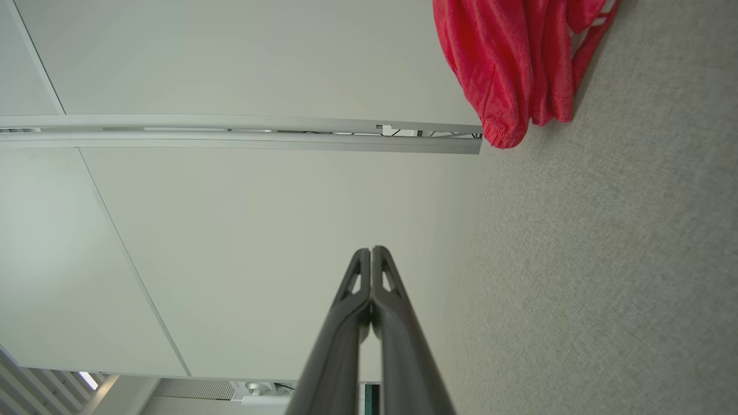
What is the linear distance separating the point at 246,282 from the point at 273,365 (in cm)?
41.5

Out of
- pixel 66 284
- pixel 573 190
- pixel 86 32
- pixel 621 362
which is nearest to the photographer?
pixel 621 362

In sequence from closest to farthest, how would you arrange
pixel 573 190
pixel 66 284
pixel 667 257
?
pixel 667 257 < pixel 573 190 < pixel 66 284

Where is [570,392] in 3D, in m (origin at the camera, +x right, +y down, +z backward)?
(0.135, 0.108, -0.183)

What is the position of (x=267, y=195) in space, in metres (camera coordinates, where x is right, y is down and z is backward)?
(-0.270, -0.094, -0.759)

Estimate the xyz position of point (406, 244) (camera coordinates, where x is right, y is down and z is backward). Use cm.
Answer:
(11.1, 3.9, -82.7)

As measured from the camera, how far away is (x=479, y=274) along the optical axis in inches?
13.69

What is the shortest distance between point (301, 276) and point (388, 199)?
0.376 metres

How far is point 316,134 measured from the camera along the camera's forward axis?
687mm

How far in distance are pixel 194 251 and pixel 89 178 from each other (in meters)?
0.323

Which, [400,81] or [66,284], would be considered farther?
[66,284]

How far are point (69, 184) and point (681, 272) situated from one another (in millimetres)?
1151

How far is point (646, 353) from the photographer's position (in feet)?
0.441

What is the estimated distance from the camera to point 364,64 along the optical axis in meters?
0.603

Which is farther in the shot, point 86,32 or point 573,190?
point 86,32

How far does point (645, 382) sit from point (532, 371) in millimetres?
100

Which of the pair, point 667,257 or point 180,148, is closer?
point 667,257

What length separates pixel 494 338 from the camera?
294mm

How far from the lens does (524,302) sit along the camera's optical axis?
0.241 m

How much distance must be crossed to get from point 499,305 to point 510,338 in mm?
36

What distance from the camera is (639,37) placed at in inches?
5.58

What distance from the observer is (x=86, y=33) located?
0.571 metres

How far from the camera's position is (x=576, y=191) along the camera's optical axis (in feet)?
0.612
